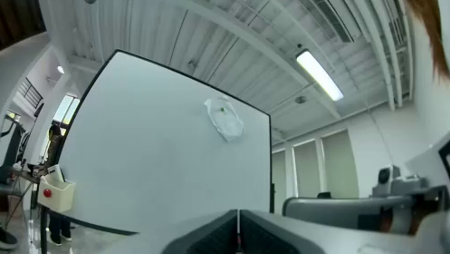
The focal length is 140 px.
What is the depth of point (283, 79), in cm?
190.2
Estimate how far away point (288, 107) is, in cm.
255.2
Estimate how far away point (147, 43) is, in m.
1.435
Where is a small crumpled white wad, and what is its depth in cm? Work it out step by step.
Pixel: (225, 119)
Endpoints: (211, 98), (237, 137)
Apparent size = sqrt((237 - 211)^2 + (137 - 98)^2) = 47 px
Actual size ≈ 28.0 cm
Depth = focal length * actual size / apparent size = 140 * 28.0 / 47 = 83.4 cm
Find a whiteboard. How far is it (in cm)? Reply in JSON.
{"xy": [164, 169], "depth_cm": 54.9}
